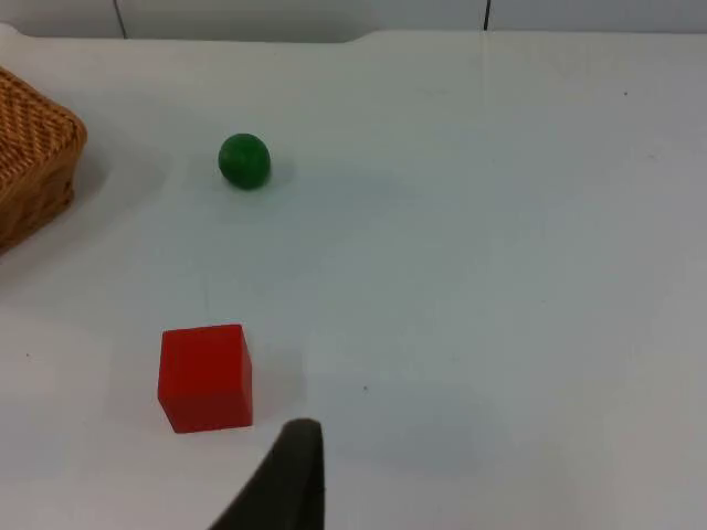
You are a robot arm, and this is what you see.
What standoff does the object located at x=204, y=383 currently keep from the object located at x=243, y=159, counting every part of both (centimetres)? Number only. 18
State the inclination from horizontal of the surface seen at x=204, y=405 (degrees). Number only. 87
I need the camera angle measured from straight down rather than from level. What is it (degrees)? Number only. 41
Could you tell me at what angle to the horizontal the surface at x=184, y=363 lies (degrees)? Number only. 3
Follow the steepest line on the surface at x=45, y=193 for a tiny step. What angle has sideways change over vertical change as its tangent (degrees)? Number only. 20
